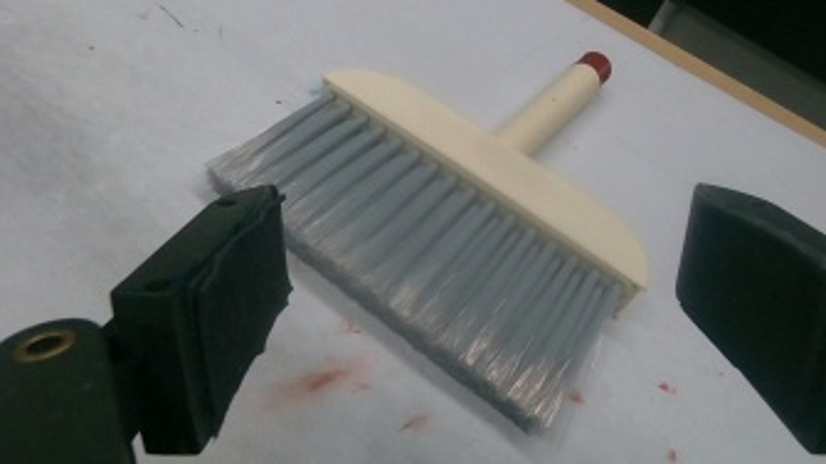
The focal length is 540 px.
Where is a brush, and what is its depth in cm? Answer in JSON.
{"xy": [462, 201], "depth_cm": 21.6}
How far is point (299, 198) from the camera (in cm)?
19.6
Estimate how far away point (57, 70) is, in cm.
22.1
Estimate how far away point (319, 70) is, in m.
0.275
